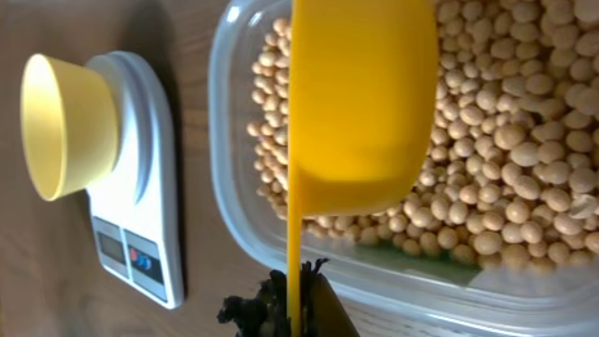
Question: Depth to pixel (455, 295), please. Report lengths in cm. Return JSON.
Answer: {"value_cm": 12}

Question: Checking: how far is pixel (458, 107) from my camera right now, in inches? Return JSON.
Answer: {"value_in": 5}

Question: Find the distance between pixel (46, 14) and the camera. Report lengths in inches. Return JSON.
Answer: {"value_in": 22}

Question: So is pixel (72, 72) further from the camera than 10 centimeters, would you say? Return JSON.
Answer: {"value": true}

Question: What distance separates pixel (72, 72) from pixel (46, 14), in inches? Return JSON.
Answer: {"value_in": 13}

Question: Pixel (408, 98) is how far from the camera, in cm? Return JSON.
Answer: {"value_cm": 9}

